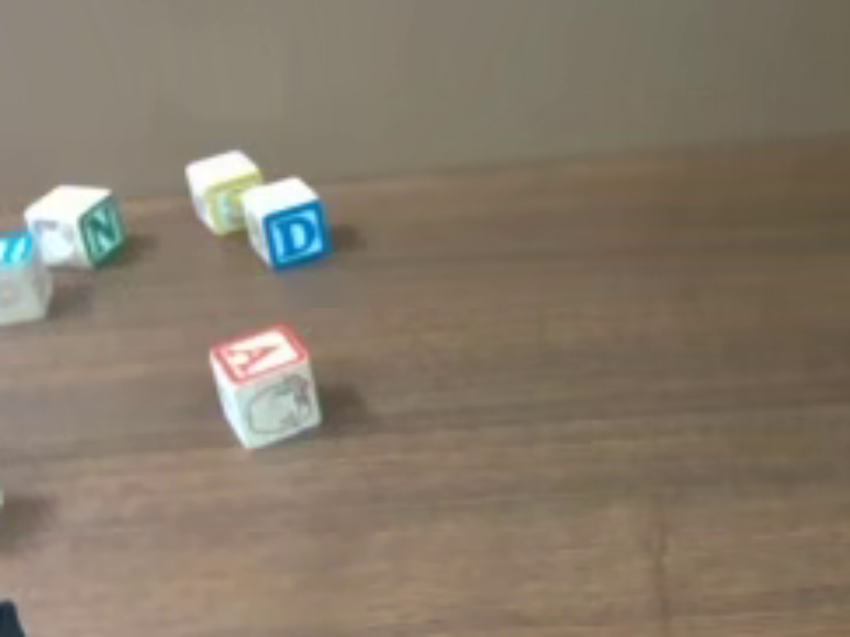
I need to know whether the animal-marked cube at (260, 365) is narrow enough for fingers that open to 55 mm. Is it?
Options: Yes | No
Yes
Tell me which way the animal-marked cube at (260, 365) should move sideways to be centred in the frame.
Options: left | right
right
